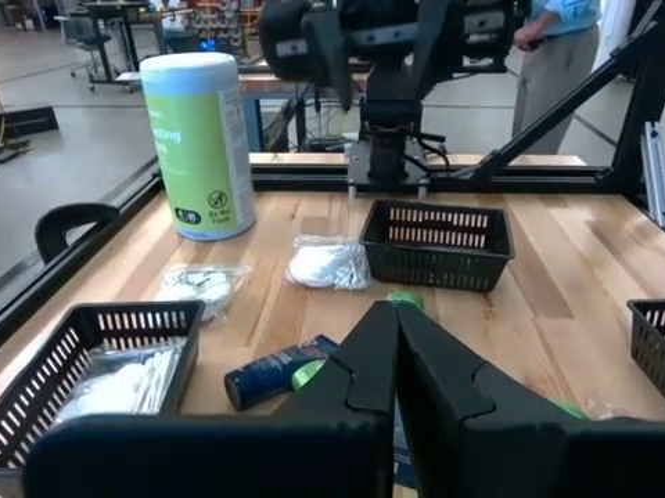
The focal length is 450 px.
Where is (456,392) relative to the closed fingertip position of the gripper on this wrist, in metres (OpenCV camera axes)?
(0.003, 0.000, -0.046)

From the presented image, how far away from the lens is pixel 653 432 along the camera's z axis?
3.3cm

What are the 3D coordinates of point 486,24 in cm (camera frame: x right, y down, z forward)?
(11.1, -16.2, 31.8)

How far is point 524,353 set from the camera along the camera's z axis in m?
0.391

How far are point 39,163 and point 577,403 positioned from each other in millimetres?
4249

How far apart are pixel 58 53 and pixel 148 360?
21.471 ft

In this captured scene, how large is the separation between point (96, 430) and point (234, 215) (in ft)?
1.854

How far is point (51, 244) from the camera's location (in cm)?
57.7

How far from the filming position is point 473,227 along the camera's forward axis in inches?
21.01

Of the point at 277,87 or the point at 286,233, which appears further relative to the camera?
the point at 277,87

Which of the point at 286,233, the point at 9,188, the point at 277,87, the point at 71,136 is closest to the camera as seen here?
the point at 286,233

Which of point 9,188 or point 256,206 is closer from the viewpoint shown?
point 256,206

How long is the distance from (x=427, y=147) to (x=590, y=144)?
3.309m

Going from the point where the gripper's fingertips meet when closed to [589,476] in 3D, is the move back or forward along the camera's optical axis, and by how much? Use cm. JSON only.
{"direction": "back", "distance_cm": 7.4}

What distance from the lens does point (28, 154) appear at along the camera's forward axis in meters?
3.869

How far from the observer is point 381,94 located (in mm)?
635

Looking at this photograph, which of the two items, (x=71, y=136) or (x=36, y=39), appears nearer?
(x=71, y=136)

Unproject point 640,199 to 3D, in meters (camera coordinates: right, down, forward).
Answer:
(0.459, -0.073, 0.645)

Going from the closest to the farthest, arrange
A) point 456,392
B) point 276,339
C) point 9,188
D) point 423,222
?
1. point 456,392
2. point 276,339
3. point 423,222
4. point 9,188

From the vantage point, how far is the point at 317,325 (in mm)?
438

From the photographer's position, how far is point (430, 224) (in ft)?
1.796

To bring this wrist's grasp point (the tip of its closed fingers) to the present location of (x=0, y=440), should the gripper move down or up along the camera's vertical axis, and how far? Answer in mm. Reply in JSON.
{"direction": "down", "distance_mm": 103}

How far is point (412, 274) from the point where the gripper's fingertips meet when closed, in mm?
374

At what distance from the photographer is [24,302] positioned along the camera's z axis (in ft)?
1.507

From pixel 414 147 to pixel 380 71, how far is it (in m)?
0.162

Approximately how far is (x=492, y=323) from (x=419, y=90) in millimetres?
240

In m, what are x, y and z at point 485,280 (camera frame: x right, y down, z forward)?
(0.159, 0.032, 0.458)
